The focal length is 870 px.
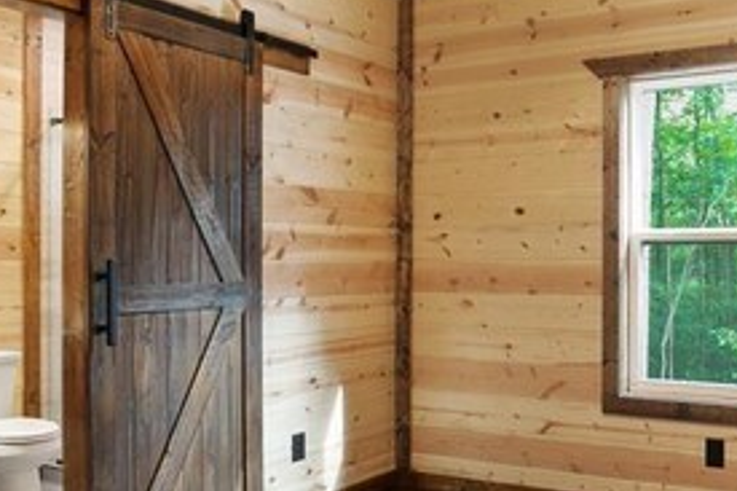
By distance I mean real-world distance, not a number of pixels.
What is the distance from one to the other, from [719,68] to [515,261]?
1.36m

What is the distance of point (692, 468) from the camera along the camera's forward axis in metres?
3.76

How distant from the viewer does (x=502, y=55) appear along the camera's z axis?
442 cm

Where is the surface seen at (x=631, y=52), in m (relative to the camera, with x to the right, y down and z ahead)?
(1.24, -0.91, 3.98)

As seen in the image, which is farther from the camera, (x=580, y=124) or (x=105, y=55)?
(x=580, y=124)

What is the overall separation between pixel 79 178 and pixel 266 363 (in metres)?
1.17

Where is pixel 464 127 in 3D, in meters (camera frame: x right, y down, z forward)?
(0.52, -0.61, 4.54)

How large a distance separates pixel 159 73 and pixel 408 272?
1766 mm

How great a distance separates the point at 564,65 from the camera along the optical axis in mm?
4203

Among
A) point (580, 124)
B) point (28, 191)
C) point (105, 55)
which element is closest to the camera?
point (105, 55)

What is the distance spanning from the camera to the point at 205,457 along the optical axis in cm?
368

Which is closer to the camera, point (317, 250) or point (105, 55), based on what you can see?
point (105, 55)

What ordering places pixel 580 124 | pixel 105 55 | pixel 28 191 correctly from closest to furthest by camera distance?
pixel 105 55 → pixel 580 124 → pixel 28 191

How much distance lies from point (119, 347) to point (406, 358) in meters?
1.76

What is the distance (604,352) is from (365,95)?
5.83 feet

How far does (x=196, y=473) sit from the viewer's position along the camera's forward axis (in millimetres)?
3645

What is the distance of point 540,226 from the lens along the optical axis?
427 cm

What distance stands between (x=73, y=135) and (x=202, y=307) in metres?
0.81

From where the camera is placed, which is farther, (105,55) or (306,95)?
(306,95)

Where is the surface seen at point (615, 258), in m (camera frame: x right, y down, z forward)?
(1.18, 0.06, 4.03)

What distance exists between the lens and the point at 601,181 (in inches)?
160

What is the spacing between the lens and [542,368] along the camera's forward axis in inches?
168

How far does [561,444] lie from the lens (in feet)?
13.7
